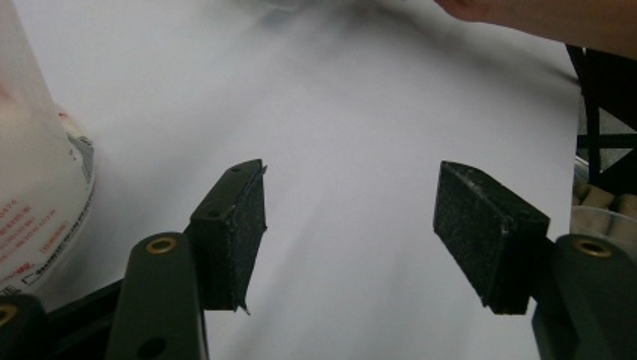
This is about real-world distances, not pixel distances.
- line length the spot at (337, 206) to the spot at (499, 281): 13.6 cm
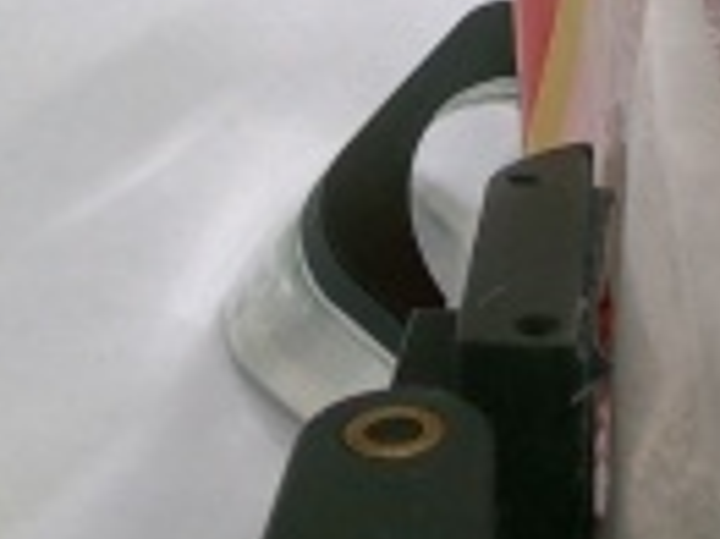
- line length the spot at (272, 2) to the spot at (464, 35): 9.6 cm
